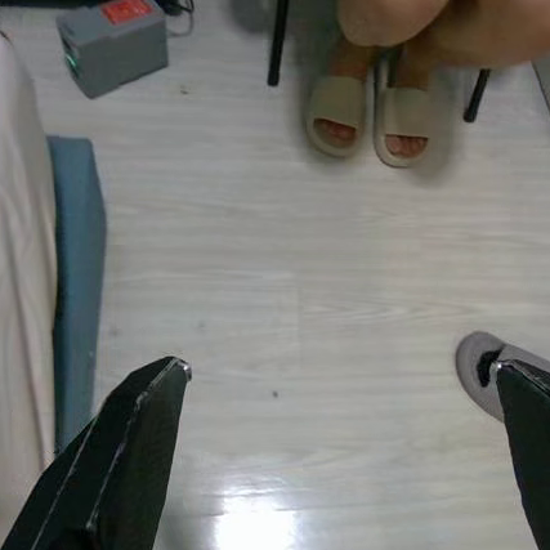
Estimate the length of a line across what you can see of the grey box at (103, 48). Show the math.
Real size ≈ 17.5 cm
Edges: (66, 58), (166, 33)
Size in the image = sqrt((166 - 66)^2 + (58 - 33)^2) = 103 px
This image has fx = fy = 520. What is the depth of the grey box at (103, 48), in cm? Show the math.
Depth = focal length * real size / size in the image = 520 * 17.5 / 103 = 88.3 cm
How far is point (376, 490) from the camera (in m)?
0.76
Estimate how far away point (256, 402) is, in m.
0.79
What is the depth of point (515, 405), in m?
0.10
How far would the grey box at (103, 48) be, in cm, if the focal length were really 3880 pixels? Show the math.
Depth = focal length * real size / size in the image = 3880 * 17.5 / 103 = 659.2 cm
